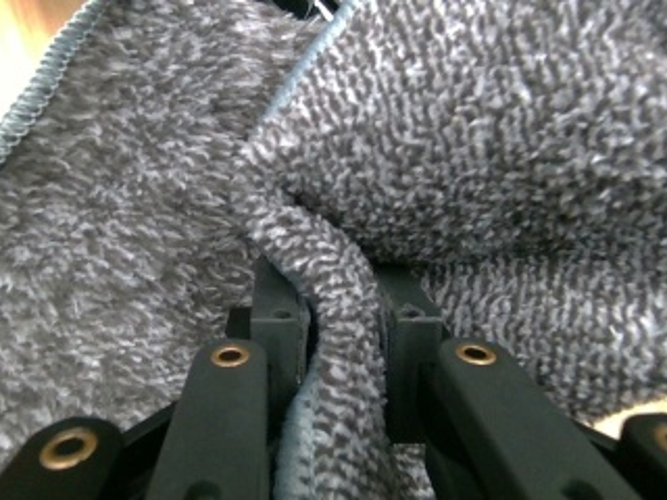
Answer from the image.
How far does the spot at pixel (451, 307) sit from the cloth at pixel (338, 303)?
roughly 3.1 centimeters

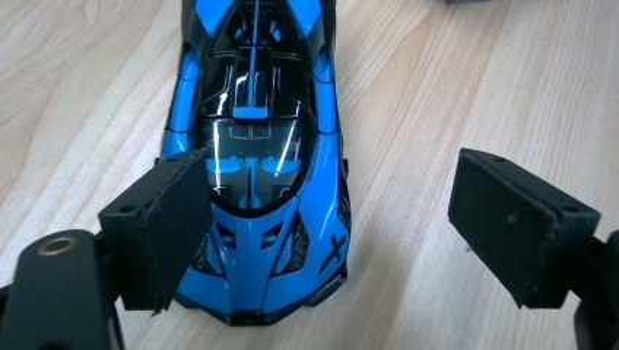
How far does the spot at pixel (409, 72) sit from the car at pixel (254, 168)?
roughly 10.2 centimeters

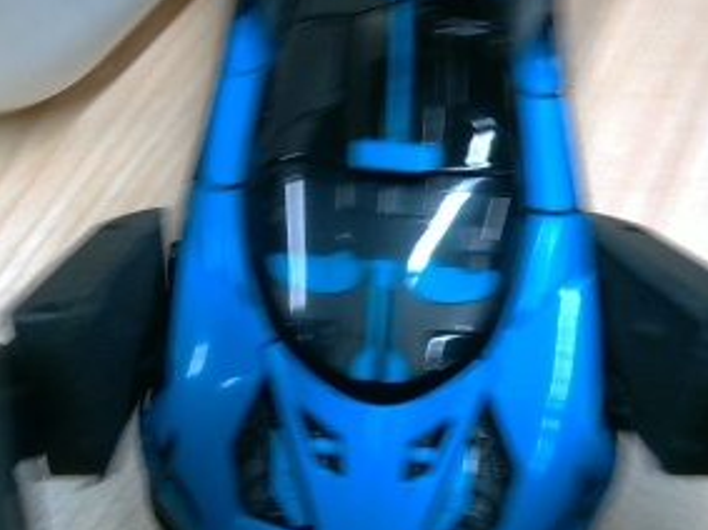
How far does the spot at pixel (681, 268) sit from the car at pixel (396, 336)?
roughly 3.9 centimeters

